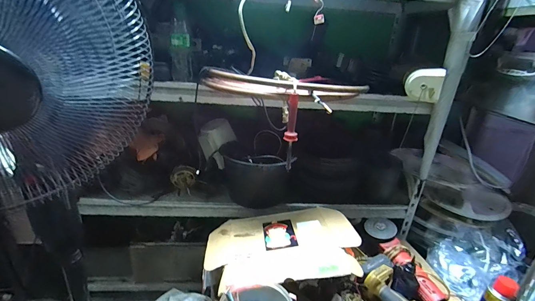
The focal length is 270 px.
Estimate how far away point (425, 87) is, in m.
0.708
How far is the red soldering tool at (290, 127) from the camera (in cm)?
62.2
